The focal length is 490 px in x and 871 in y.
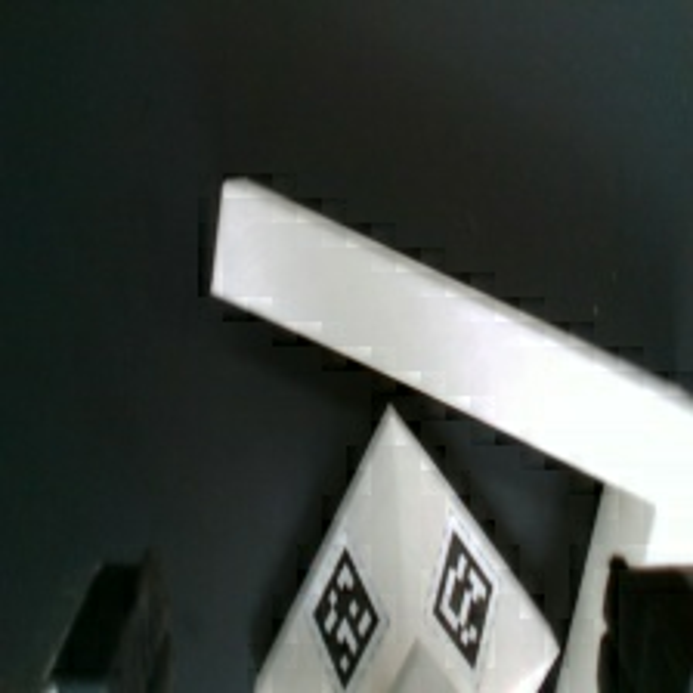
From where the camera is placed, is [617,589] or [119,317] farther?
[119,317]

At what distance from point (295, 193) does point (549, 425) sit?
98 mm

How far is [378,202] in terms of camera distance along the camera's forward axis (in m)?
0.180

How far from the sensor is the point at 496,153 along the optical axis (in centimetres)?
17.8

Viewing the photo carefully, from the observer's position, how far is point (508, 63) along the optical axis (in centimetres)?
17.5

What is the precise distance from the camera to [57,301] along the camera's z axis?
0.183 meters

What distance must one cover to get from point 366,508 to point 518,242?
0.260 feet

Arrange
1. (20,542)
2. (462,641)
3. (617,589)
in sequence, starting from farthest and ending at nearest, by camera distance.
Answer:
(20,542) → (462,641) → (617,589)

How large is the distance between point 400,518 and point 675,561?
0.092 metres

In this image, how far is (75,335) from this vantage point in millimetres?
185

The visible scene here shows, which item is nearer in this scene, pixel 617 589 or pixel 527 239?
pixel 617 589

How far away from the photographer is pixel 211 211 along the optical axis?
18.0 centimetres

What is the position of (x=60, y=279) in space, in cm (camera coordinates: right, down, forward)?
(-10.8, -1.3, 18.2)

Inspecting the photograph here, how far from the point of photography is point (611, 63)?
175 mm

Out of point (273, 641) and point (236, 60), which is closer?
point (236, 60)

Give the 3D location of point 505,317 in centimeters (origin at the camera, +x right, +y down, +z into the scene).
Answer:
(4.8, -0.4, 15.3)

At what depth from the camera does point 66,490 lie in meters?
0.192

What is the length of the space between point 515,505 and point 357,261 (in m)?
0.091

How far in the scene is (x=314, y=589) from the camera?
18.8 cm

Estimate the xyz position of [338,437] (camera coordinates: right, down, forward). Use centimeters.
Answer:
(-0.5, 2.1, 19.0)

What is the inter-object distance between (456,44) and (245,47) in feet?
0.245

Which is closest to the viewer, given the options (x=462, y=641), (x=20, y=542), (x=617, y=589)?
(x=617, y=589)

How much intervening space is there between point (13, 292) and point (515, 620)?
0.199 meters
